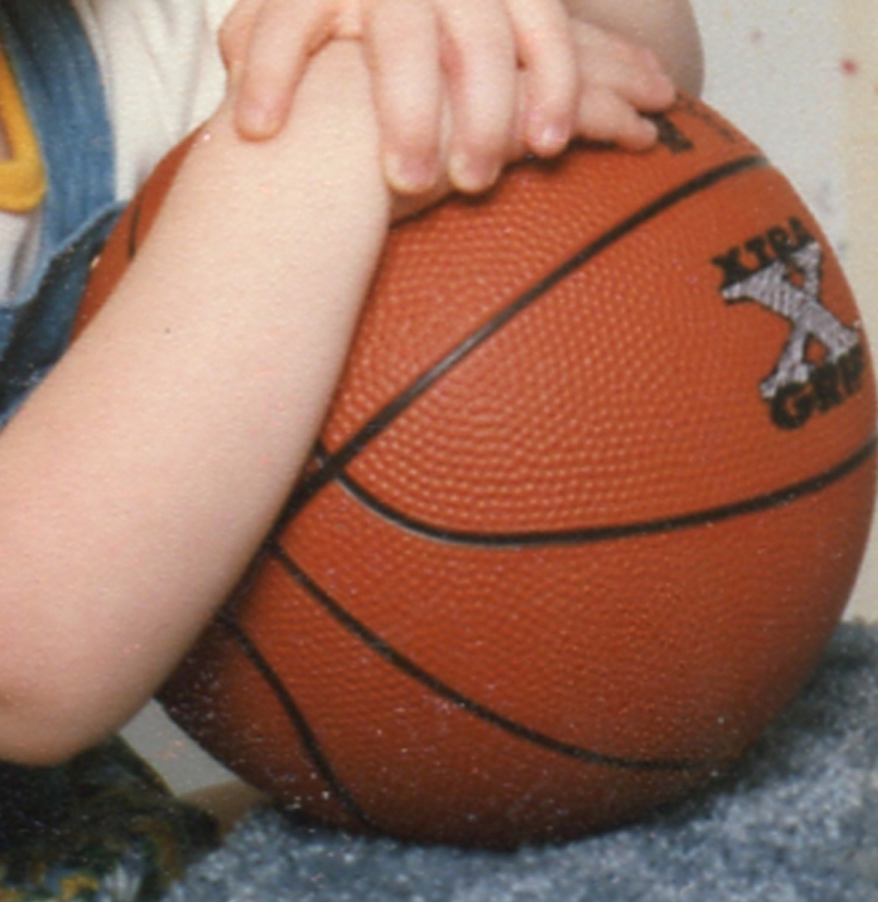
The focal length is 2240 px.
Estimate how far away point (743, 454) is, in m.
0.646
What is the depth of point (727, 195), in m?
0.669
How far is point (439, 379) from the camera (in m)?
0.628
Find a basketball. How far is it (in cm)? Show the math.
Pixel: (556, 504)
Endpoints: (316, 821), (790, 186)
Apparent size = √((790 - 316)² + (821 - 186)²) = 792 px
Actual size ≈ 22.8 cm
Distance from the camera = focal length · actual size / apparent size = 2240 · 22.8 / 792 = 64.5 cm
